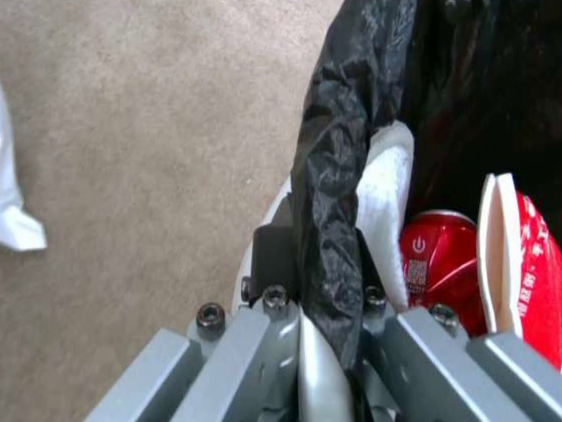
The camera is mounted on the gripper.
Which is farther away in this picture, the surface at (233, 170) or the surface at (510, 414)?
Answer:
the surface at (233, 170)
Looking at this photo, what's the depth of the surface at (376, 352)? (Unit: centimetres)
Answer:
about 9 cm
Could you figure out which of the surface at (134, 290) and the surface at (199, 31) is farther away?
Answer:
the surface at (199, 31)
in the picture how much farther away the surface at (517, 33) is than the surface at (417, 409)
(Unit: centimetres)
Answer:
about 9 cm
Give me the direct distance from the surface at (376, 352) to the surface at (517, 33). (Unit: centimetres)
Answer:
about 15 cm
